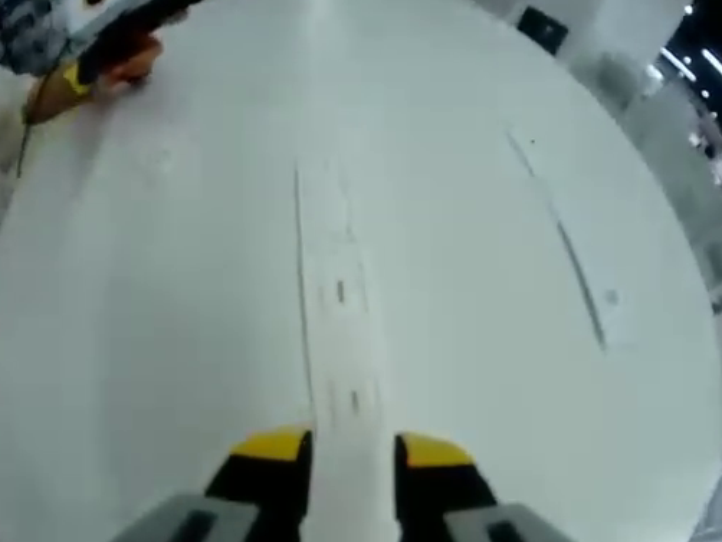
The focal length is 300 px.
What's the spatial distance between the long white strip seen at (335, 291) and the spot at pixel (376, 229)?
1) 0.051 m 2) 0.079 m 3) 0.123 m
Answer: 1
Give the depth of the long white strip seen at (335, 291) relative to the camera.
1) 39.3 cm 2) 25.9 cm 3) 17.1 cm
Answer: 3
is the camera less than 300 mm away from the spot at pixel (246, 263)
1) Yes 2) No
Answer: 1
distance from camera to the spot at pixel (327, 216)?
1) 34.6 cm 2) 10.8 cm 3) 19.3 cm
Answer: 3
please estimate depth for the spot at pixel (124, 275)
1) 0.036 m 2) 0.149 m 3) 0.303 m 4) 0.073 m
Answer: 2
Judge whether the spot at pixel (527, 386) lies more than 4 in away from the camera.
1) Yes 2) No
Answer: 1
